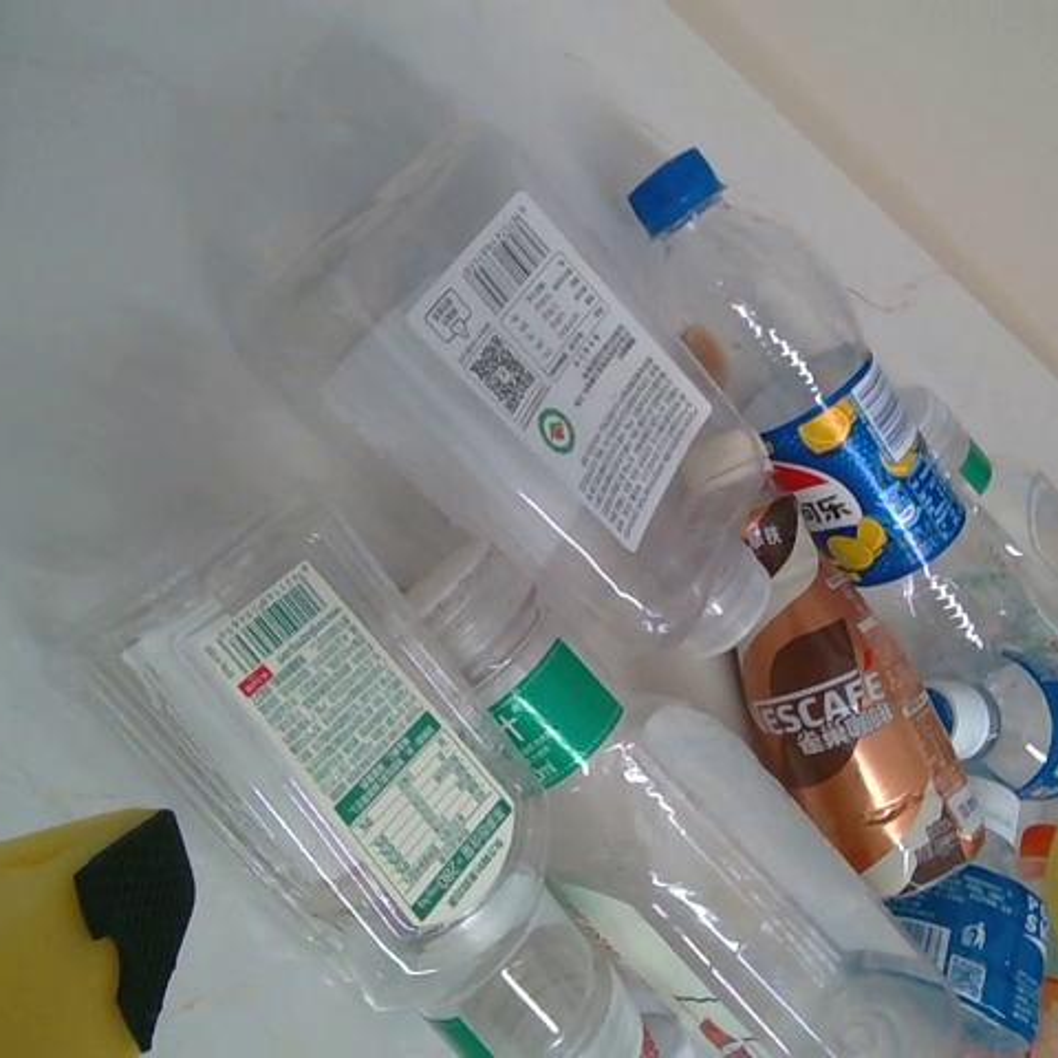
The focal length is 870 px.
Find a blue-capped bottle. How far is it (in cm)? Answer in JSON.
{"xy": [759, 307], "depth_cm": 30.4}
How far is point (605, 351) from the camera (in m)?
0.241
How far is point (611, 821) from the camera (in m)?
0.215
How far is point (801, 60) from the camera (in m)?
0.399
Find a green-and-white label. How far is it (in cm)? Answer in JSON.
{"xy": [430, 821], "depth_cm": 17.4}
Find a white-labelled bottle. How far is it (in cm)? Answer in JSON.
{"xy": [459, 331], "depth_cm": 21.0}
